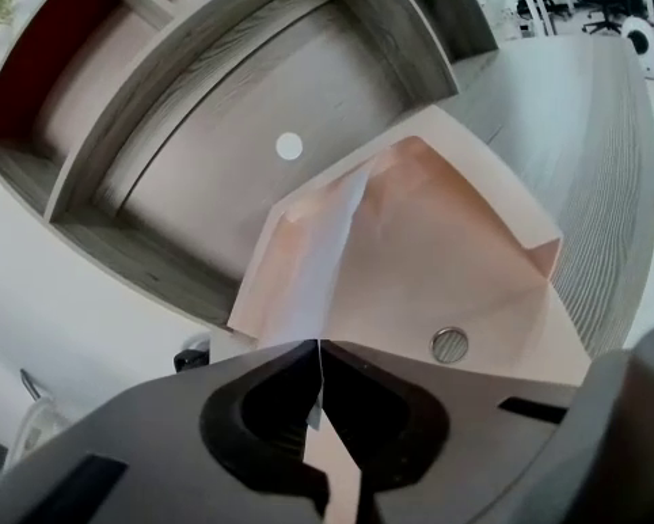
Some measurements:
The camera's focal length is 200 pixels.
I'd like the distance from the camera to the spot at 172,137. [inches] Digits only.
9.8

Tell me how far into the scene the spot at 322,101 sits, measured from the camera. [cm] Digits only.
31.3

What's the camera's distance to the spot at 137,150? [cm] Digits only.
22.8

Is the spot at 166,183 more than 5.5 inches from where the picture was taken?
Yes

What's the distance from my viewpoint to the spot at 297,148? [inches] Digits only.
13.6

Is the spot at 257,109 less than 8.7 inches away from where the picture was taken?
No

